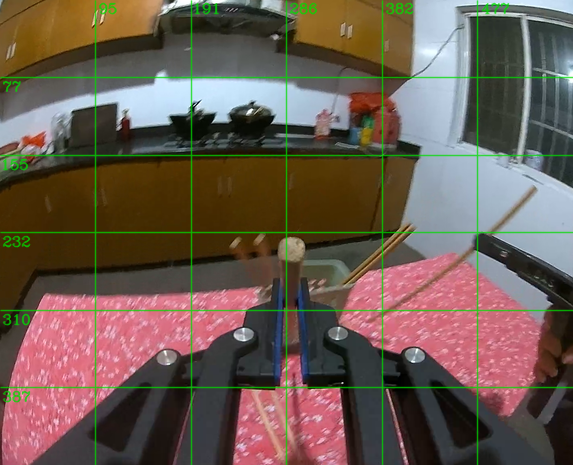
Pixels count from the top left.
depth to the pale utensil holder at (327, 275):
0.39 metres.
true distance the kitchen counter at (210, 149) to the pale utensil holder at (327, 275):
1.13 metres.
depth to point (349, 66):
1.80 metres.
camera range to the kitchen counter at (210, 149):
1.27 metres.
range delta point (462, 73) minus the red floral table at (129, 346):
0.94 metres.
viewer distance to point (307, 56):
1.66 metres.
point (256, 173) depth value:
1.44 metres.
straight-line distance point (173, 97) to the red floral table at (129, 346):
1.75 metres.
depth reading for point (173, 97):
1.50 metres.
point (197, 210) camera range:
1.41 metres.
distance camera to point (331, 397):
0.31 metres.
